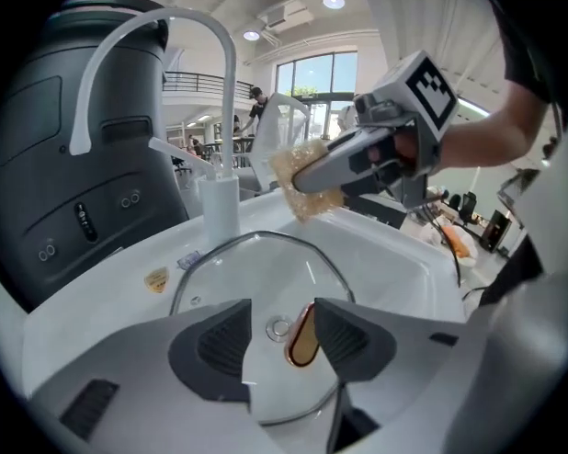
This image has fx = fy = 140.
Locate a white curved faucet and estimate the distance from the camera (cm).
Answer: (229, 113), 13.6 centimetres
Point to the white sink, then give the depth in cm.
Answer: (392, 256), 24.2 centimetres
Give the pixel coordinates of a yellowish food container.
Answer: I can't see the yellowish food container here.
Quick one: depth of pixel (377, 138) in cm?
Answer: 9.1 centimetres.
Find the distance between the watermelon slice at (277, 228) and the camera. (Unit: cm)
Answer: I can't find the watermelon slice in this picture.
